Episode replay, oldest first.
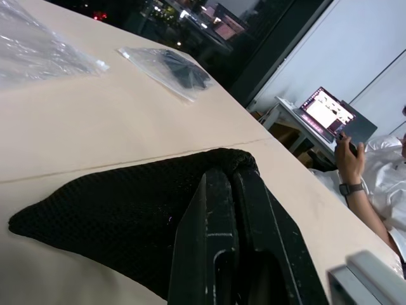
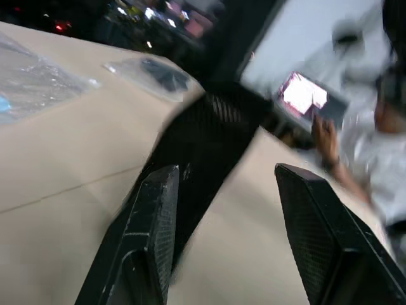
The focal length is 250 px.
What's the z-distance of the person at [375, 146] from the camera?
94.9cm.

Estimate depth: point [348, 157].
98.6cm.

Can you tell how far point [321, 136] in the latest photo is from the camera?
94.7cm.

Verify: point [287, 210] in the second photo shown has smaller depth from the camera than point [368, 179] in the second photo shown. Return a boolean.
True

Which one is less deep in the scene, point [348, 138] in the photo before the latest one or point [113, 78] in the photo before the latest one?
Point [113, 78] in the photo before the latest one.

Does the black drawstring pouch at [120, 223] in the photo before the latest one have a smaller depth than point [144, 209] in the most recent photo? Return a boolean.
False

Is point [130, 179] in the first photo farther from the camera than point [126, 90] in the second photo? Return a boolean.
False

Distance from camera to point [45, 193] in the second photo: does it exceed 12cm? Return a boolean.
True

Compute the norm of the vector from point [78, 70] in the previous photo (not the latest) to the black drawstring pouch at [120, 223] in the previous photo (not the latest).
31.3cm.

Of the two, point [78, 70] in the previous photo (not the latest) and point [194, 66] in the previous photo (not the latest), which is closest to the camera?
Point [78, 70] in the previous photo (not the latest).

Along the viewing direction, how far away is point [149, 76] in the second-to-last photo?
48.9cm.

